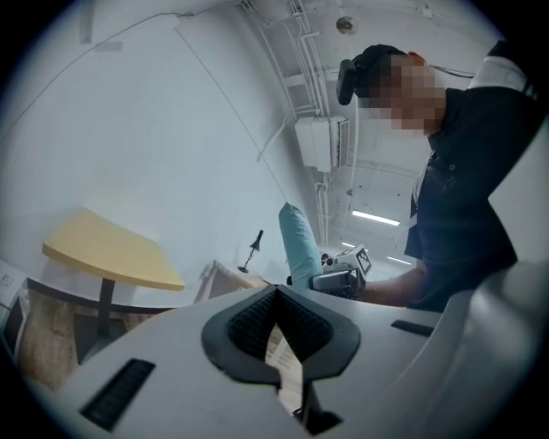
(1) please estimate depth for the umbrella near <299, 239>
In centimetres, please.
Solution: That's 24.6 cm.
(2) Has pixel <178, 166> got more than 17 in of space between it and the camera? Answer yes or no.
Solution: Yes.
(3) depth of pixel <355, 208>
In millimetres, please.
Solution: Roughly 4308 mm.
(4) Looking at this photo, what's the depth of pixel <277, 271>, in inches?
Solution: 53.2 in, roughly.
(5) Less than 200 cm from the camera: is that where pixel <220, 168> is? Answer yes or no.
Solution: Yes.
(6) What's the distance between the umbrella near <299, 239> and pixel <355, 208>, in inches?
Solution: Somewhere around 196.4 in.
